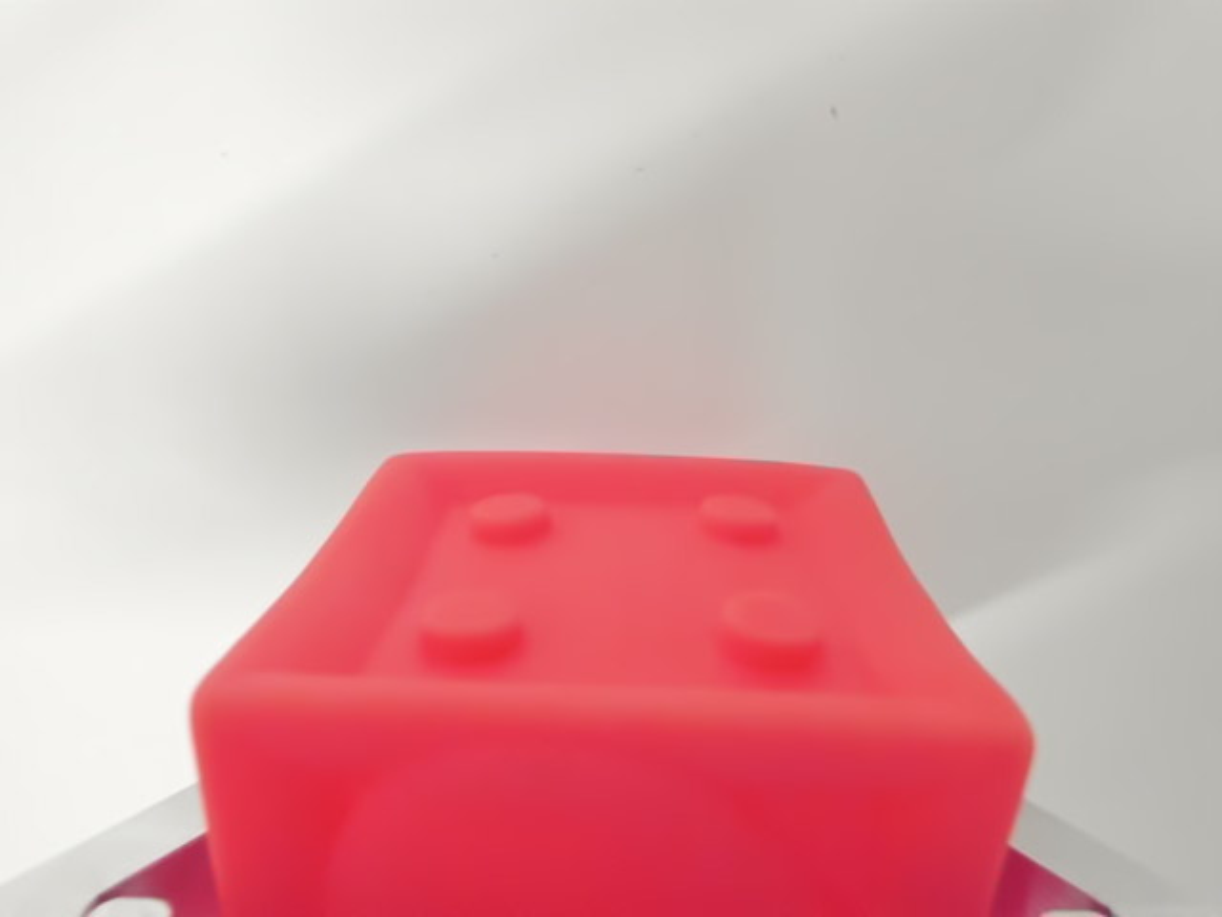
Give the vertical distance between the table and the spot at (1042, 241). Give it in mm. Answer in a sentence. Relative to the table, the height of the spot at (1042, 241) is 0 millimeters.
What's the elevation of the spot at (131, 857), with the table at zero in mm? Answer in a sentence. The spot at (131, 857) is 64 millimeters above the table.
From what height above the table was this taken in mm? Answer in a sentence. The lens's height over the table is 137 millimeters.
